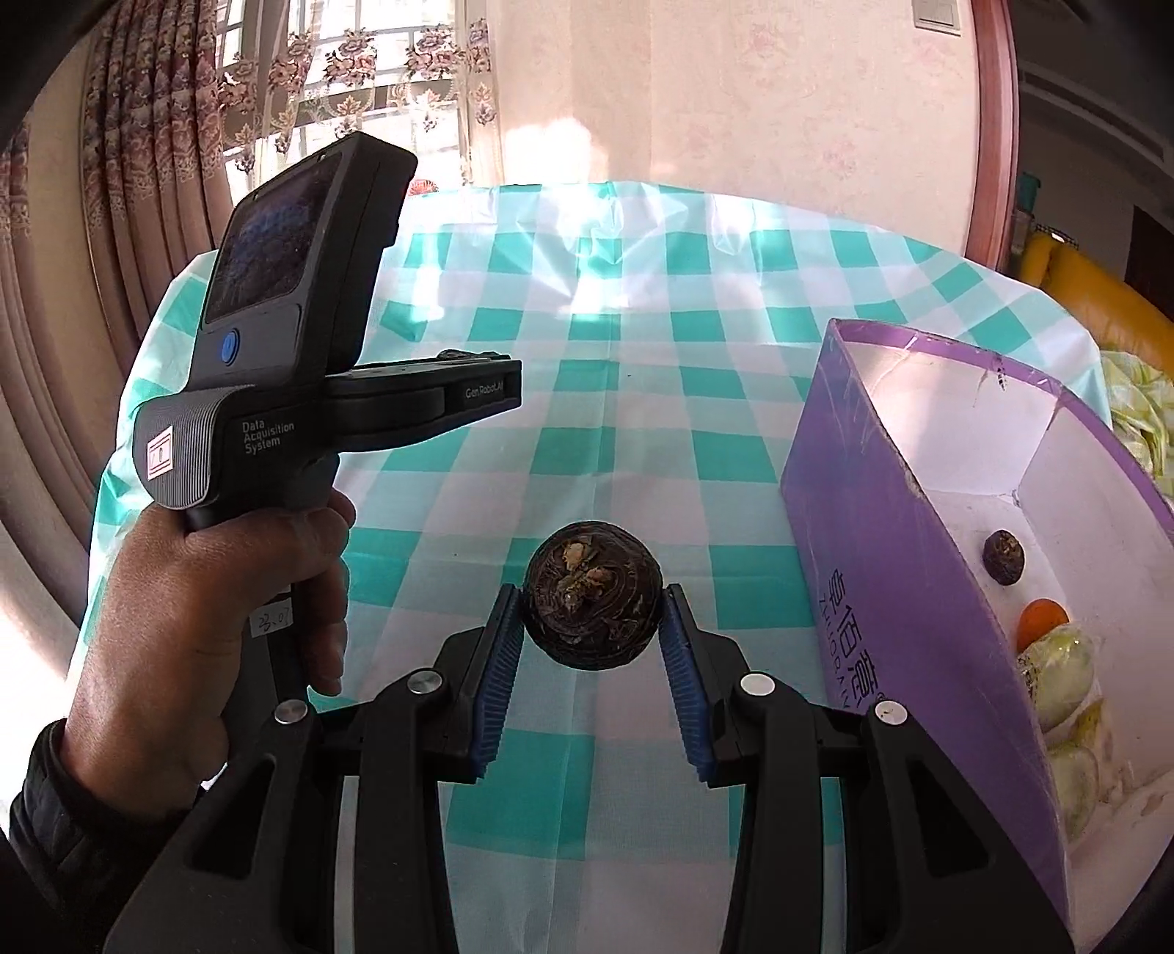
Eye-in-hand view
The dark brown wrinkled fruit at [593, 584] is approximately 35 mm in width.
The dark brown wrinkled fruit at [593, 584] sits 108 mm from the camera.
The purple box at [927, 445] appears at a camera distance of 260 mm.
